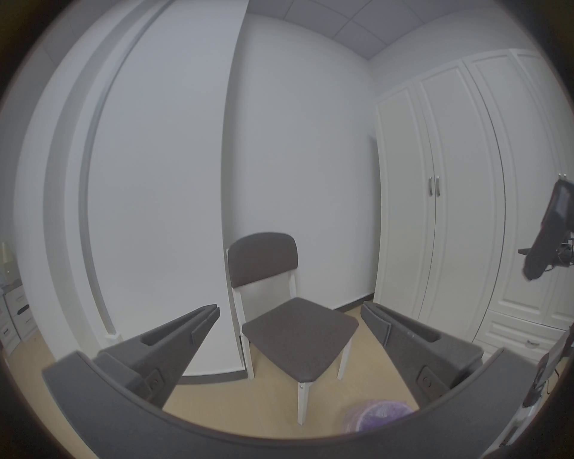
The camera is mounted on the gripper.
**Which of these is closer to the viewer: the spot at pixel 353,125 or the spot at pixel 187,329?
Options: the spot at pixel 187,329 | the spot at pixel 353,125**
the spot at pixel 187,329

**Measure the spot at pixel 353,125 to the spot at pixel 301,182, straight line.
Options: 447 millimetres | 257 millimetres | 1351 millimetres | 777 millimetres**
777 millimetres

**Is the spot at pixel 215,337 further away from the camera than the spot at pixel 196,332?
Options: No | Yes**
Yes

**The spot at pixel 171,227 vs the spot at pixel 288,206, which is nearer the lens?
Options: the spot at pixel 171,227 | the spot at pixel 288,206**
the spot at pixel 171,227

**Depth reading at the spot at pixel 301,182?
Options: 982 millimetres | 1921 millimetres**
982 millimetres

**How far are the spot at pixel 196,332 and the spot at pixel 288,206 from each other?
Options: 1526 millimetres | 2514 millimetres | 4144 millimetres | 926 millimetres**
926 millimetres

